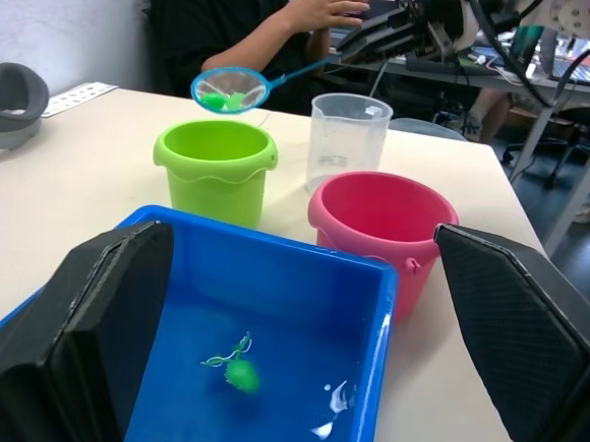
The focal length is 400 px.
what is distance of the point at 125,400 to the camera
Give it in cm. About 6.8 centimetres.
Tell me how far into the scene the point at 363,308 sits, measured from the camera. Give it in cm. About 28.2 centimetres.
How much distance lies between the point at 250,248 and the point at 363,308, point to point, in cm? About 9.0 centimetres.
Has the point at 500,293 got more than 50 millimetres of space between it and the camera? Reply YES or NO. YES.
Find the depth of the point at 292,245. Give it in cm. About 28.3 centimetres.
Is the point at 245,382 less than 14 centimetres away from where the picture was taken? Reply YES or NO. NO.
